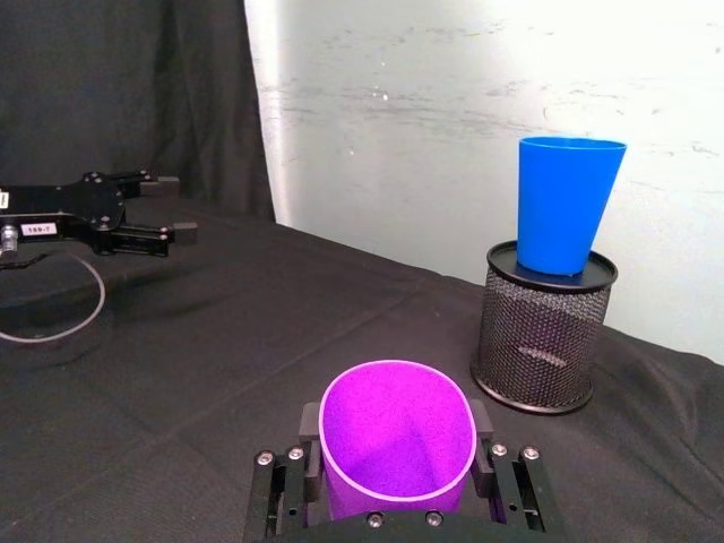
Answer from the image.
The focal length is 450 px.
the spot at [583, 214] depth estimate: 10.5 in
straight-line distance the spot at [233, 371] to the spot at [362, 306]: 6.0 in
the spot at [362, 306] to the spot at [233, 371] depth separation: 4.1 in
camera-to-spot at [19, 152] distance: 28.4 in
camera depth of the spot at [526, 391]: 12.0 in
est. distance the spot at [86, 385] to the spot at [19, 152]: 23.6 in
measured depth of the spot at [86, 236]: 13.5 in
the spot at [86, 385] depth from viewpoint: 12.9 in
